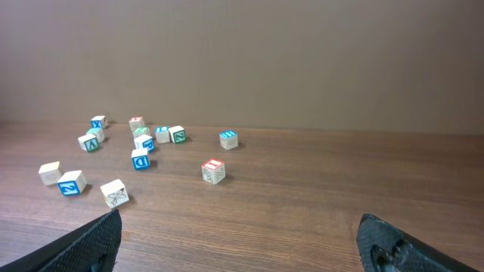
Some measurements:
Prompt: Say whether the arm needs to shift left or right to align with the pale wooden cube near 113,190. Answer in a sentence.
Response: The lateral correction needed for the pale wooden cube near 113,190 is to the left.

Prompt: Along the approach vector, what's the offset from the TCP to the pale wooden cube near 113,190? Answer in a sentence.
Response: To be level with the pale wooden cube near 113,190, the gripper must still advance 234 mm.

